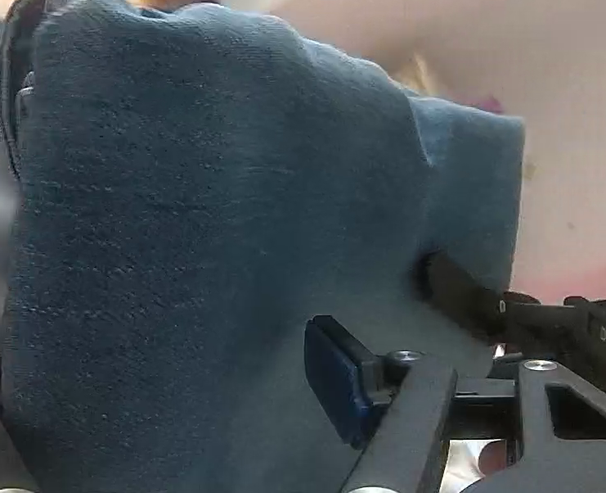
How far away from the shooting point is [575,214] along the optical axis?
1715 mm

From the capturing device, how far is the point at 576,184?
67.94 inches

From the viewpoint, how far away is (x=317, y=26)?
177.6 cm

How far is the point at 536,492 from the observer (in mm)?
64

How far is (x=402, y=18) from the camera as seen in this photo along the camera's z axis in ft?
5.688

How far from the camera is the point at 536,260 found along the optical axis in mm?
1755

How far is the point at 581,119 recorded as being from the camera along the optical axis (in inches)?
67.91
